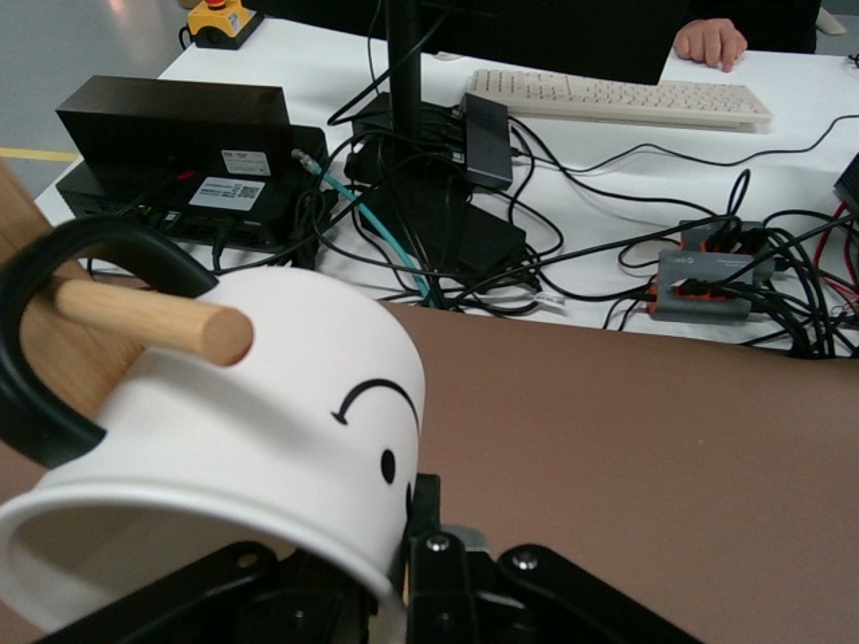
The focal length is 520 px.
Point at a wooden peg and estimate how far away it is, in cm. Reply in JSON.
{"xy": [155, 321], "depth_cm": 9.3}
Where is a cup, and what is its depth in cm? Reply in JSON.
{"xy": [230, 404], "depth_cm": 11.2}
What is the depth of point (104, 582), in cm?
14.4
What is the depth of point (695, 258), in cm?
51.8
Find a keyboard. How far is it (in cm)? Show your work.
Location: (618, 98)
Endpoints: (466, 89), (768, 110)
Size in the image = sqrt((768 - 466)^2 + (110 - 89)^2) = 303 px
Actual size ≈ 44.3 cm
Depth = focal length * actual size / size in the image = 520 * 44.3 / 303 = 76.0 cm
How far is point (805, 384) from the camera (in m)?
0.47
